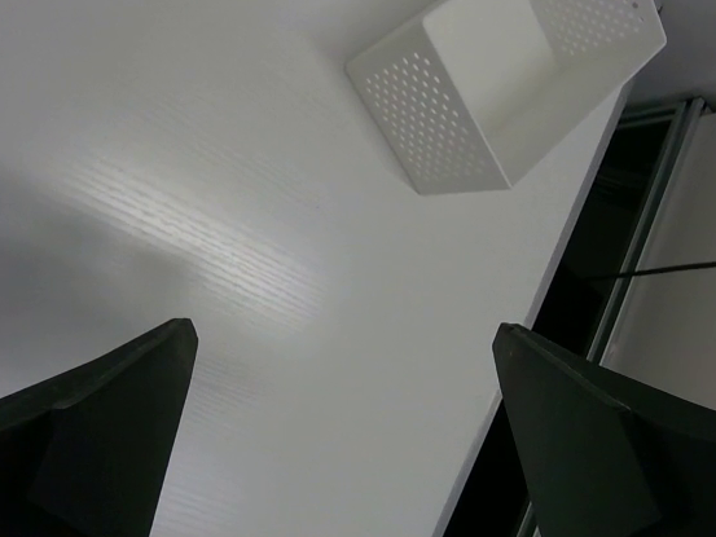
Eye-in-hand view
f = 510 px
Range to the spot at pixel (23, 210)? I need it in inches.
11.3 inches
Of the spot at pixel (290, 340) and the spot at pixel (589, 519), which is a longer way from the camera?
the spot at pixel (290, 340)
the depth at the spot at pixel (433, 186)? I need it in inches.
15.4 inches
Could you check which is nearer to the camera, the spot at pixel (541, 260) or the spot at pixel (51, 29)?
the spot at pixel (51, 29)
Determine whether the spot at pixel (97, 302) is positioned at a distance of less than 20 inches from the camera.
yes
